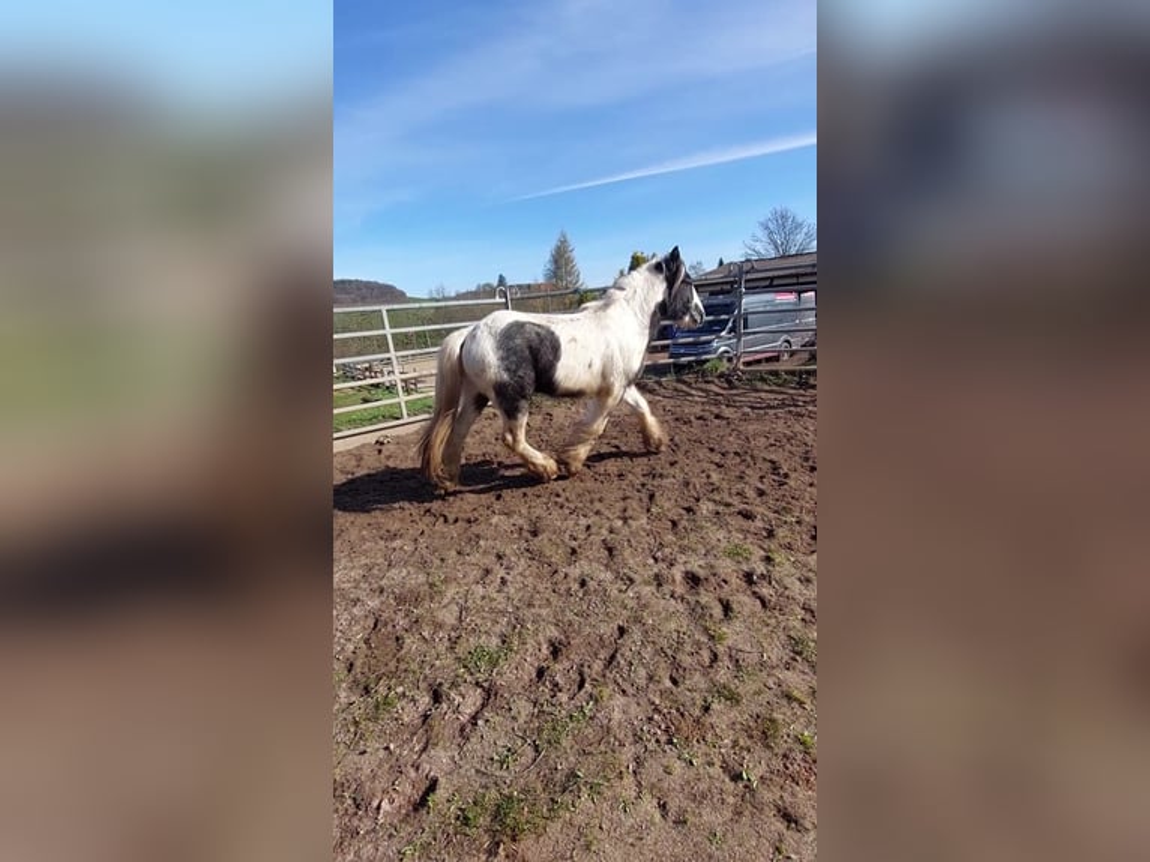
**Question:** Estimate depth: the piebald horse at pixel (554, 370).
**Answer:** I'd estimate 4.13 m.

